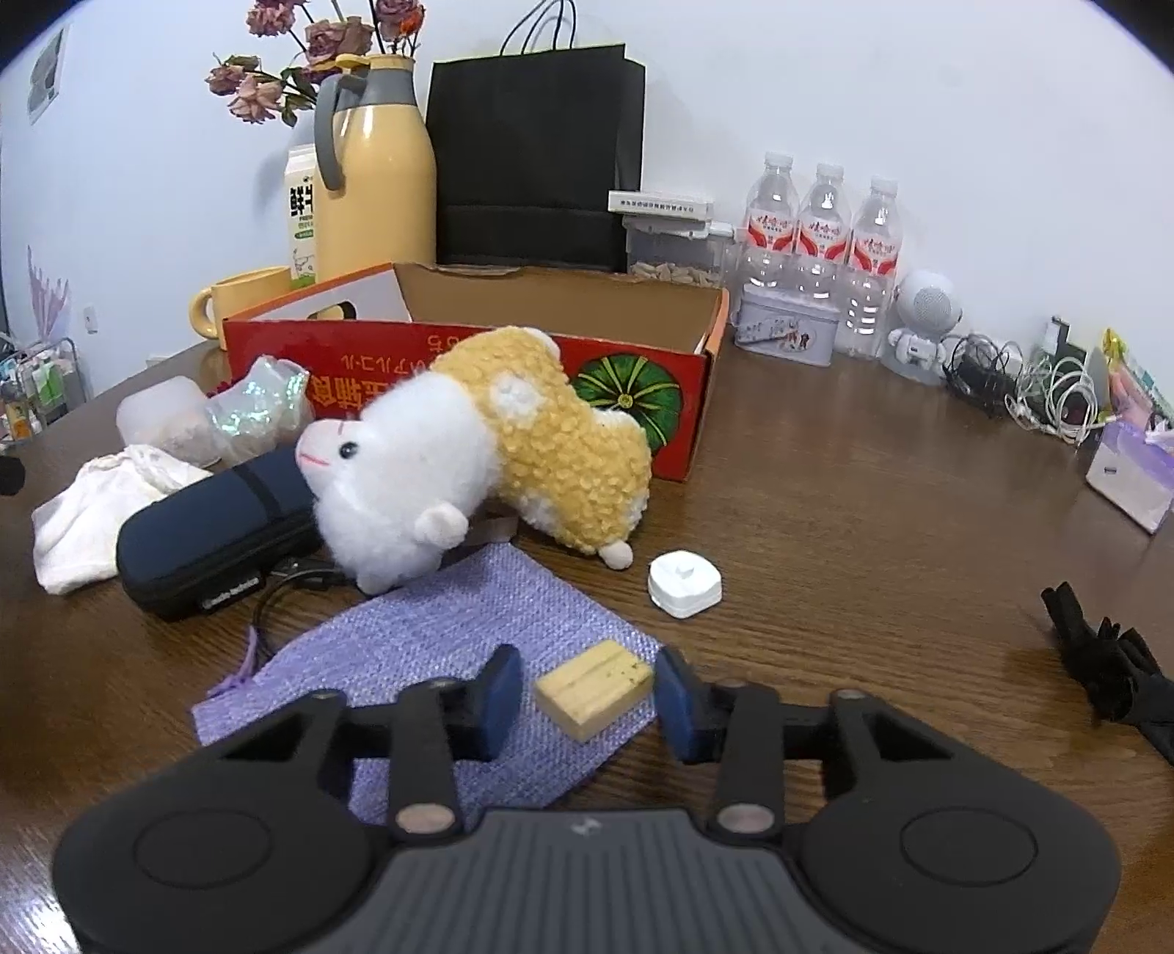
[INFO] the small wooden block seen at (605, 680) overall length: 3.2 centimeters
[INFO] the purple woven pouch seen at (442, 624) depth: 18.2 centimeters
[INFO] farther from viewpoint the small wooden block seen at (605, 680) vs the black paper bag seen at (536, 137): The black paper bag
